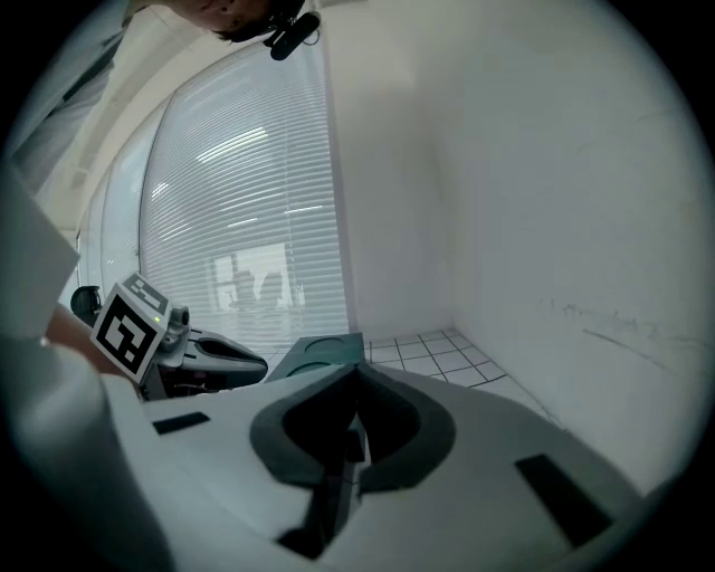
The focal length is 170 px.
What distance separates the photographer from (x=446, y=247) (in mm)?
410

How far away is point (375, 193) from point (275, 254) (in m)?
0.33

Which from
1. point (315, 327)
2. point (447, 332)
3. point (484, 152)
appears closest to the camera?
point (484, 152)

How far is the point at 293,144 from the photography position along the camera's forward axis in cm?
42.0

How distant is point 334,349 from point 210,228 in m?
0.59

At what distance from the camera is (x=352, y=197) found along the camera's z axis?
0.42 metres

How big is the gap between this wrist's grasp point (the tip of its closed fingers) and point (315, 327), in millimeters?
397

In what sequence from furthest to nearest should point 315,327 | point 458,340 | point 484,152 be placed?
point 315,327
point 458,340
point 484,152

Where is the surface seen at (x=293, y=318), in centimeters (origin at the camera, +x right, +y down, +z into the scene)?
(-19.3, 10.4, 47.9)

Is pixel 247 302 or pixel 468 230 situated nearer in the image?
pixel 468 230

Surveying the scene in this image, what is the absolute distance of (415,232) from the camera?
41.2cm

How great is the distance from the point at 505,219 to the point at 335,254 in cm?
38.2

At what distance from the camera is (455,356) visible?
306 mm

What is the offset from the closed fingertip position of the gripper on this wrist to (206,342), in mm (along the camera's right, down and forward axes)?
(-181, 19, 54)

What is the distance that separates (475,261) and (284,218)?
1.644 feet

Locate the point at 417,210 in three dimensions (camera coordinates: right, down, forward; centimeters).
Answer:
(15.4, -19.2, 40.5)

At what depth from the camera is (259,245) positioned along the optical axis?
46.1 cm

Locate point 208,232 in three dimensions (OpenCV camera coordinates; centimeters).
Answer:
(-52.4, -18.0, 46.4)

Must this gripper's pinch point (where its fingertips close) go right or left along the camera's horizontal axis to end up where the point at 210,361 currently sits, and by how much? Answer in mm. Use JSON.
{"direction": "left", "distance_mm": 152}

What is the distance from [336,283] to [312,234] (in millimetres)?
153

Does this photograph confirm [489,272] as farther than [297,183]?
No

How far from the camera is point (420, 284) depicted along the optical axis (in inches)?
16.69

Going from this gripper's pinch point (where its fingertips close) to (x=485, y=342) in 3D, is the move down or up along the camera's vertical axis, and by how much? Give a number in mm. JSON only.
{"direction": "down", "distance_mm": 66}

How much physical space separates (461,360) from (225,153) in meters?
0.95

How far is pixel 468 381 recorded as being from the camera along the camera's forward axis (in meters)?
0.23

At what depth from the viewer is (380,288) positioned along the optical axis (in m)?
0.43
